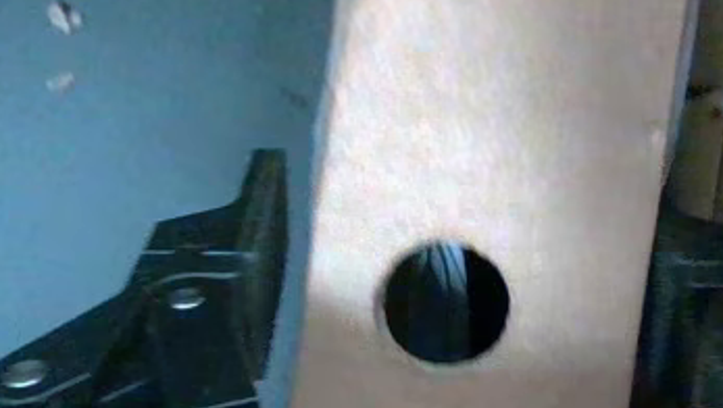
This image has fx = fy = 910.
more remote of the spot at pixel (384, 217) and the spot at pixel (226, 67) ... the spot at pixel (226, 67)
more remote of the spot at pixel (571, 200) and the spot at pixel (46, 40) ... the spot at pixel (46, 40)
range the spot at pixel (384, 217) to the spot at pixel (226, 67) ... 139mm
